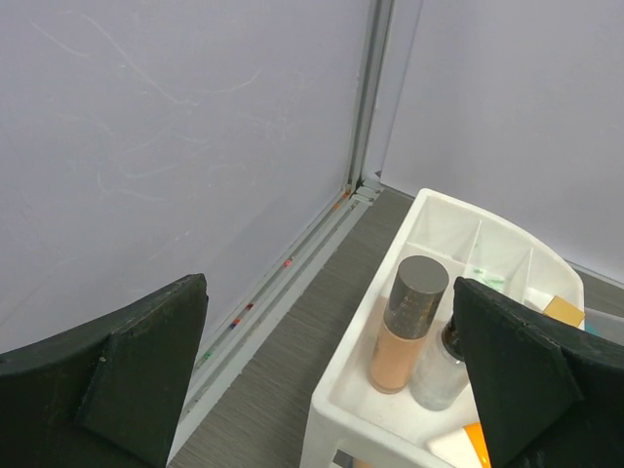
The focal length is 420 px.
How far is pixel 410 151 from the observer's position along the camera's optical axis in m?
0.76

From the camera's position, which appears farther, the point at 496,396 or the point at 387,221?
the point at 387,221

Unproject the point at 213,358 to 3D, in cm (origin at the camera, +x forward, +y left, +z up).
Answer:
(56.2, 13.0, -16.4)

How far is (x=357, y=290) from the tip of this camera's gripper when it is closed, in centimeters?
49.2

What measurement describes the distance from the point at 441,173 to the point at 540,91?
21.5 centimetres

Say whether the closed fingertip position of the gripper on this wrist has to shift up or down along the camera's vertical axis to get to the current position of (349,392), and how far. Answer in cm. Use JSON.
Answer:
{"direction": "down", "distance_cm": 9.5}

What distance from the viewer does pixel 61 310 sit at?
0.36 m

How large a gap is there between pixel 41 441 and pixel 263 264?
0.60 m

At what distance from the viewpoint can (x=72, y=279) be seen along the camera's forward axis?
1.166 ft

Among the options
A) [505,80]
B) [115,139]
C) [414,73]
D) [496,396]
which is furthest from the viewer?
[414,73]

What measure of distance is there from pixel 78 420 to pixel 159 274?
39.5cm

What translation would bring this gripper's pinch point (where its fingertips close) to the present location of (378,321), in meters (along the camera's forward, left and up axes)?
(0.150, -0.042, -0.044)

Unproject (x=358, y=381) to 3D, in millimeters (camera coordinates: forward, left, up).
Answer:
(307, -34, -109)

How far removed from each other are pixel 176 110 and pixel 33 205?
14.0 centimetres

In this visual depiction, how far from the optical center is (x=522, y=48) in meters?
0.57

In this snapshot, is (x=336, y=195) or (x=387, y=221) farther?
(x=336, y=195)

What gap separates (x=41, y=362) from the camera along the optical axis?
0.07m

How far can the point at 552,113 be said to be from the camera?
60.0 cm

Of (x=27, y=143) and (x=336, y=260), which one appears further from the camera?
(x=336, y=260)

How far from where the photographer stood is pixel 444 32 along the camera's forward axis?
0.62 meters

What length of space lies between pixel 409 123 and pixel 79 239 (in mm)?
564

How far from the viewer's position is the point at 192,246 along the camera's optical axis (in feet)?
1.59

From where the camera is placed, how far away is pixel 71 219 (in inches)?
13.08

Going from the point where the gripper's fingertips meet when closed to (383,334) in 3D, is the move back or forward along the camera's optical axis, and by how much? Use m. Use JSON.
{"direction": "forward", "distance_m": 0.121}

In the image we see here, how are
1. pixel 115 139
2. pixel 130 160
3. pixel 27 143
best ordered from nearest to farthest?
pixel 27 143
pixel 115 139
pixel 130 160

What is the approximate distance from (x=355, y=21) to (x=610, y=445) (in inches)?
24.93

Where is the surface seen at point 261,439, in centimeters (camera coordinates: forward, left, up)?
(47.3, 5.6, -23.0)
